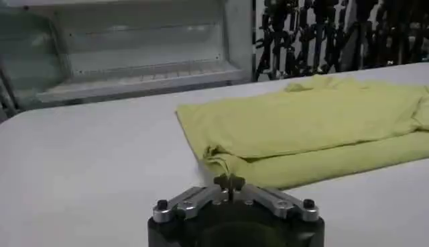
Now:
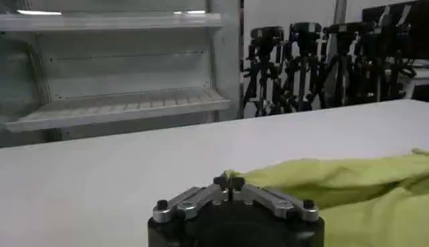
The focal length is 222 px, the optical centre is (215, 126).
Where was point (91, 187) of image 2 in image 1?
[116, 135]
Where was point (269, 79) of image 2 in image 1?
[282, 48]
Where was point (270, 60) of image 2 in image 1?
[284, 29]
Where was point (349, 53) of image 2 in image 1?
[370, 19]
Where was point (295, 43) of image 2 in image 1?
[311, 9]
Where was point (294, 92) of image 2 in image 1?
[309, 63]
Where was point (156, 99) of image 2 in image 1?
[170, 71]
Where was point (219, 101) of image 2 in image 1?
[232, 71]
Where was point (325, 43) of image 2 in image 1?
[344, 9]
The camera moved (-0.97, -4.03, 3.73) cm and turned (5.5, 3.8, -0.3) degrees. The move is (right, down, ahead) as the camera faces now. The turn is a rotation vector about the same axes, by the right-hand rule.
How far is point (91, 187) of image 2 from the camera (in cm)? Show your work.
In image 1: (116, 135)
Lens distortion: small
With the camera's turn undone = (116, 135) rotated by (-5.5, -3.8, 0.3) degrees = (97, 157)
Parallax in y = 157 - 187 = -30 px
Pixels from centre = 157 - 126 = 31 px
Depth = (focal length * move down - pixels from centre * move ahead) / parallax = (222 * (-4.03) - 31 * 3.73) / (-30) = (-894.66 - 115.63) / (-30) = -1010.29 / (-30) = 33.7 cm
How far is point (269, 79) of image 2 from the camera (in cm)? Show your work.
In image 1: (282, 48)
Lens distortion: small
With the camera's turn undone = (282, 48) rotated by (-5.5, -3.8, 0.3) degrees = (265, 73)
Parallax in y = 73 - 79 = -6 px, too small to triangulate
Estimated depth: about 115.7 cm
